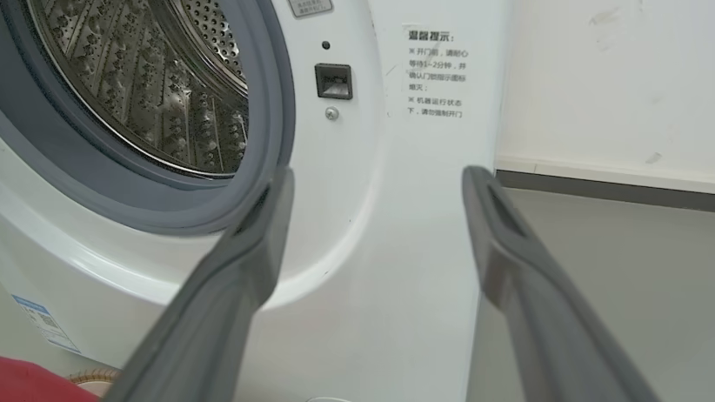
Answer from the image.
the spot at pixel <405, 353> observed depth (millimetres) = 376
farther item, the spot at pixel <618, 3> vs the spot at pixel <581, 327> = spot at pixel <618, 3>
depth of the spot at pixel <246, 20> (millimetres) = 247
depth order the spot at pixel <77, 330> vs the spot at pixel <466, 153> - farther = spot at pixel <77, 330>
